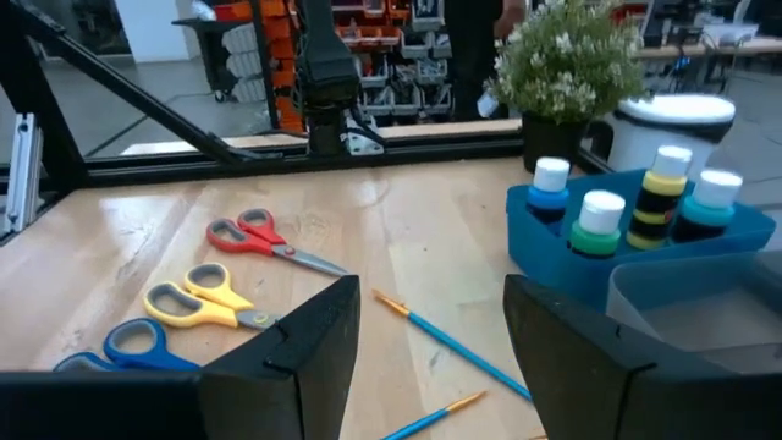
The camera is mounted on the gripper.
Laterally, the plant at <566, 62> lies away from the gripper tips by 18.5 centimetres right.
The horizontal offset in the image from the tool tip to the red scissors at <242, 236> is 17.3 centimetres left.
The yellow-handled scissors at <215, 304> lie to the gripper's left.
The fingertips would draw even with the red scissors at <242, 236> after a forward move of 29.7 centimetres.
The gripper's remaining advance to be level with the blue bin at <574, 274> is 16.5 centimetres.
In the left-right direction, the blue bin at <574, 274> is displaced from the claw by 12.3 centimetres right.
